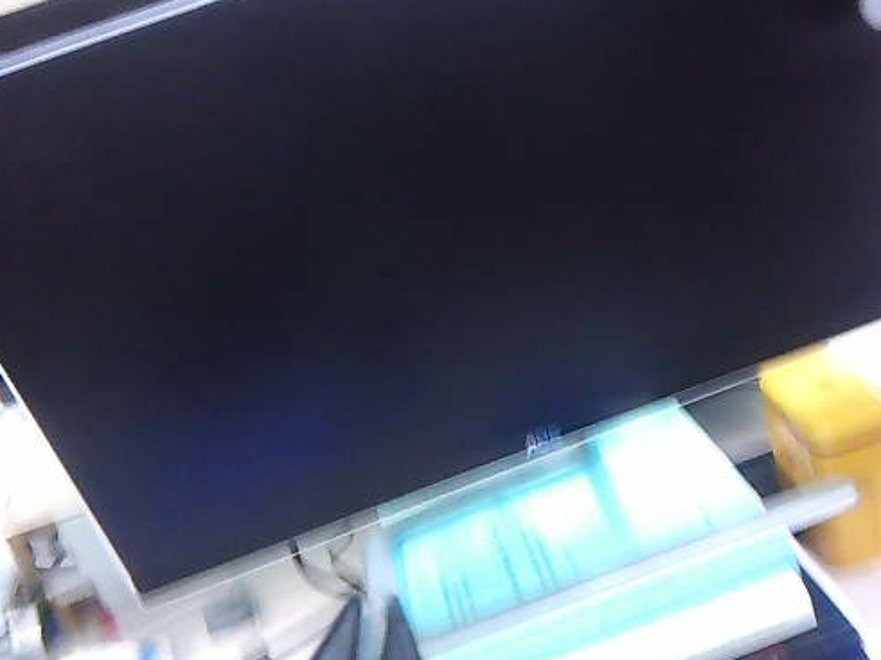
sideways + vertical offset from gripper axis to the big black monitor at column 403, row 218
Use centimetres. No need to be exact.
left 2, down 12
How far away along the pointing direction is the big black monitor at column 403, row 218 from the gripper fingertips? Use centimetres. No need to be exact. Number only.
34
